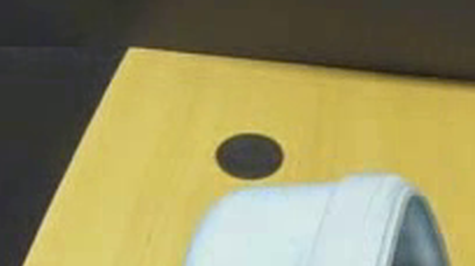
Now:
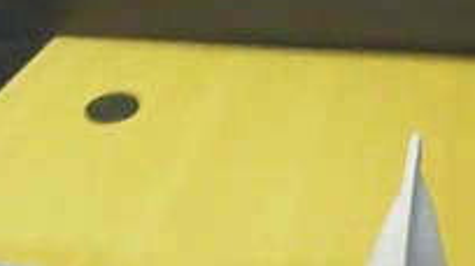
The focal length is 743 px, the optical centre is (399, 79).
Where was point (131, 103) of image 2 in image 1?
[271, 149]
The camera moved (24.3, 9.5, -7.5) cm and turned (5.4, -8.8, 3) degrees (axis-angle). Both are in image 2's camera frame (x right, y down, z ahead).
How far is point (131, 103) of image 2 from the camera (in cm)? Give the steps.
In image 1: (271, 149)
Lens distortion: too large to triangulate
Estimated depth ≈ 66.5 cm
